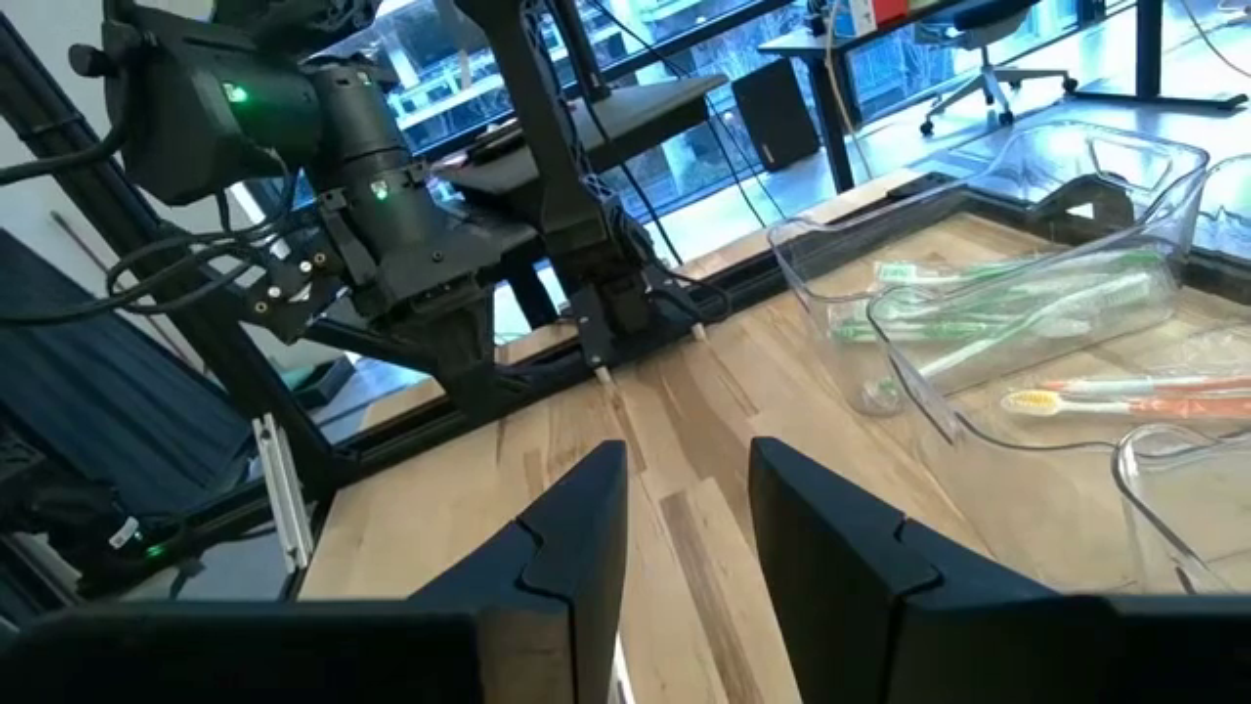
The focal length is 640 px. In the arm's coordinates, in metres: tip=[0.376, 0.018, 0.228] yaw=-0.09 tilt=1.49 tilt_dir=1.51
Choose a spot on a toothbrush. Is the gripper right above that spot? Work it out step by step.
Toothbrush: at (1031, 401)
Going straight down, the gripper lands: below the picture
Error right in the picture ≈ 0.164 m
Error up in the picture ≈ 0.252 m
Picture right, in the arm's axes = (cos(yaw), sin(yaw)) = (cos(-0.09), sin(-0.09)) = (0.996, -0.090)
Picture up, in the arm's axes = (-sin(yaw), cos(yaw)) = (0.090, 0.996)
Move = error right × picture right + error up × picture up = 0.164 × (0.996, -0.090) + 0.252 × (0.090, 0.996) = (0.186, 0.236) m
New position = tip + move = (0.376, 0.018) + (0.186, 0.236) = (0.562, 0.254) m
Length of the move = √(0.186² + 0.236²) = 0.300 m
Lined up (within 0.02 m)? 0.300 ≥ 0.02, so no
